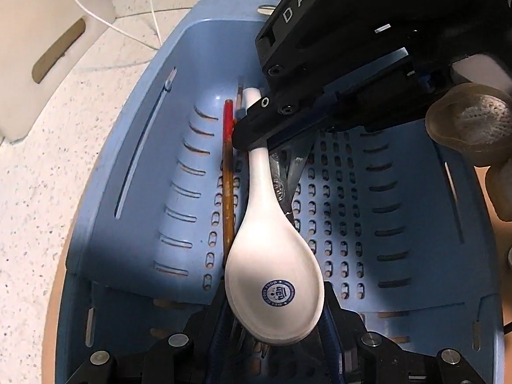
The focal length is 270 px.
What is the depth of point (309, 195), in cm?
18.1
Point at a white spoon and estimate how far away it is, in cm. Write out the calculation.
Location: (274, 281)
Endpoints: (225, 267), (299, 235)
Size in pixels = sqrt((299 - 225)^2 + (267 - 235)^2) = 81 px
True size: about 3.7 cm
Distance from the camera = focal length * true size / size in pixels = 270 * 3.7 / 81 = 12.3 cm
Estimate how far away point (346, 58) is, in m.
0.082
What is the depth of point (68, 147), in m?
0.187
